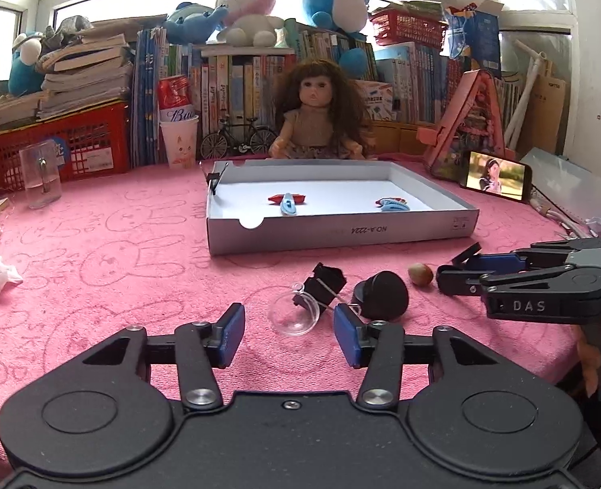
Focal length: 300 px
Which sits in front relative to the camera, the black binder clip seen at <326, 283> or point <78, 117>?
the black binder clip seen at <326, 283>
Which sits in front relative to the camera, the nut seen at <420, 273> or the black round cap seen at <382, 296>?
the black round cap
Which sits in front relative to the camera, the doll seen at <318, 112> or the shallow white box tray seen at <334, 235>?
the shallow white box tray
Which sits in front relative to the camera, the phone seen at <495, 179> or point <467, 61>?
the phone seen at <495, 179>
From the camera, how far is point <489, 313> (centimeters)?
15.4 cm
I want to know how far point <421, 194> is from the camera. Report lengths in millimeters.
419 mm
